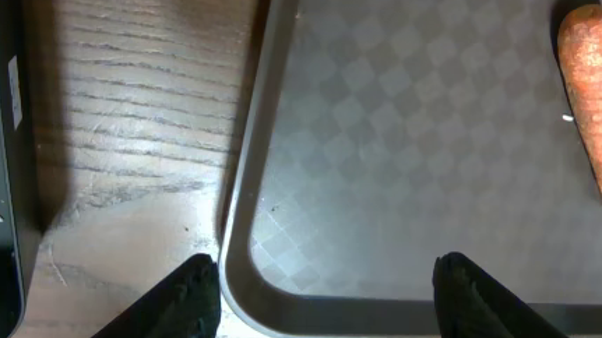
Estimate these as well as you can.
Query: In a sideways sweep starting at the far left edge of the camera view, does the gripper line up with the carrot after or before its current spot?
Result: after
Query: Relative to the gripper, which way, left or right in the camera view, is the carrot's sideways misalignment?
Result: right
